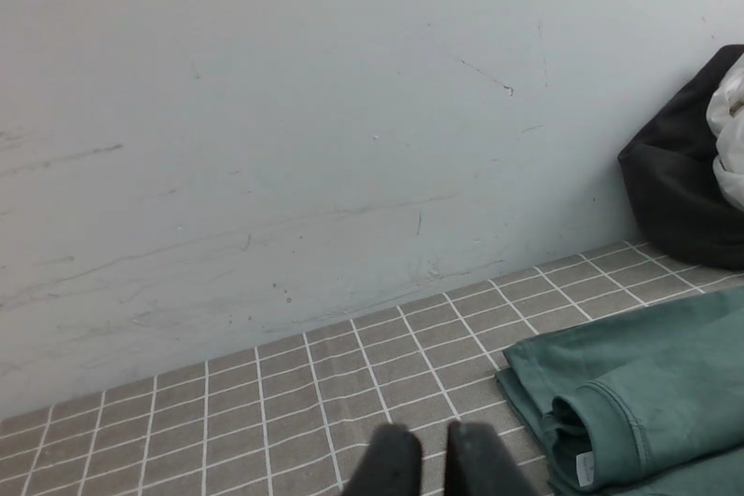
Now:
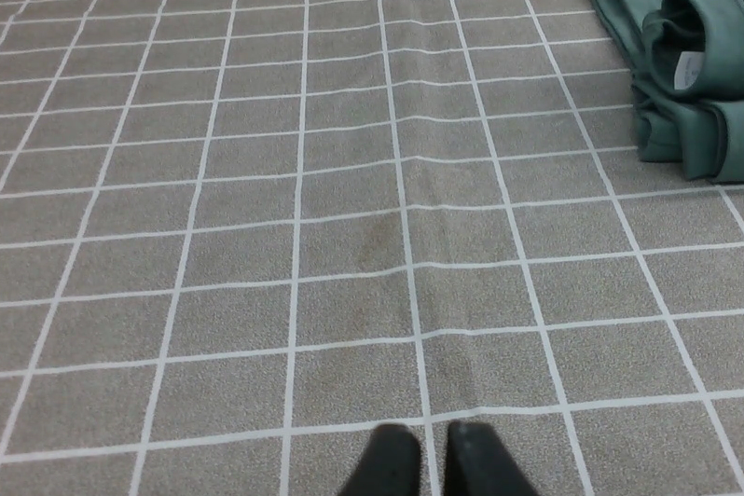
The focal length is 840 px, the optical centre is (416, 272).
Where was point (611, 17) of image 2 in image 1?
[519, 406]
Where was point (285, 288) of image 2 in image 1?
out of view
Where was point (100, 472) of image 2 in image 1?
out of view
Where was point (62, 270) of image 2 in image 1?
out of view
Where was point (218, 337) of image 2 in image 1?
out of view
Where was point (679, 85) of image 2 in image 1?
[582, 481]
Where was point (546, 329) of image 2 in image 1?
out of view
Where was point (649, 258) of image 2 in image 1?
out of view
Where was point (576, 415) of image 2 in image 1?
out of view
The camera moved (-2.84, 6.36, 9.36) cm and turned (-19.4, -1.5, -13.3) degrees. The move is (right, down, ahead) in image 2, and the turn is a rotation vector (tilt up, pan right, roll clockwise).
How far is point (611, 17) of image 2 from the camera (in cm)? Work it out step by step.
Same point in image 1: (519, 406)
Lens distortion: small
With the camera's turn undone = (519, 406) rotated by (19.4, 1.5, 13.3) degrees = (541, 144)
Parallax in y = 144 - 17 = 127 px
Pixels from centre = 144 - 272 = -128 px
Depth = (focal length * move down - pixels from centre * move ahead) / parallax = (840 * 6.36 - (-128) * 9.36) / 127 = (5342.4 - (-1198.08)) / 127 = 6540.48 / 127 = 51.5 cm
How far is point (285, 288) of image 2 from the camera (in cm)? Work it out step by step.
Same point in image 1: out of view, so can't triangulate
Depth ~ 34.5 cm
